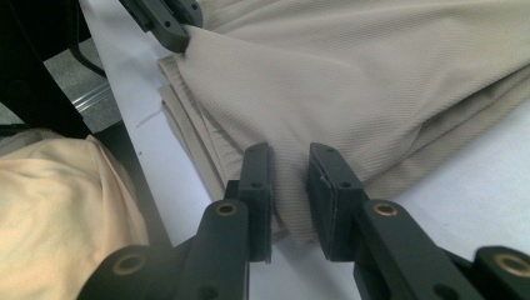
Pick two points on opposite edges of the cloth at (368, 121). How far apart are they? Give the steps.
Real span ≈ 16.8 cm
Edge pixels: (170, 121), (496, 121)
Span in pixels = 496 - 170 = 326 px
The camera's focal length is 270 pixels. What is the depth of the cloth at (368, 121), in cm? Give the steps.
Distance = focal length * real span / span in pixels = 270 * 16.8 / 326 = 13.9 cm
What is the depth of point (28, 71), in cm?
34.7
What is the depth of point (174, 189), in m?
0.14
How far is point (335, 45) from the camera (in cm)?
16.0
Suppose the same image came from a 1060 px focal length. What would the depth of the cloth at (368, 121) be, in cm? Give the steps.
Distance = focal length * real span / span in pixels = 1060 * 16.8 / 326 = 54.6 cm
